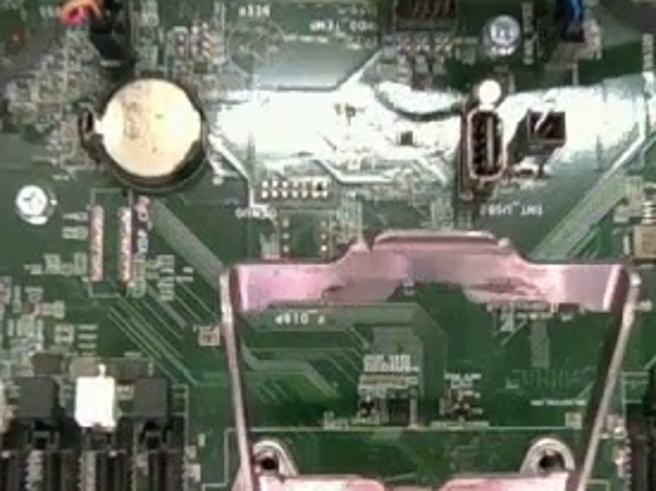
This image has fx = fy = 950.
The straight-line distance between the point at (328,420) and the green motherboard at (330,117) is 6 cm.
The distance of the point at (175,458) from the point at (249,84) is about 8 cm.
The green motherboard at (330,117) sits 20 cm from the camera.
The point at (485,127) is at a depth of 18 cm.
From the lens, the point at (20,60) is about 18 cm away.
The point at (249,84) sits 20 cm from the camera.
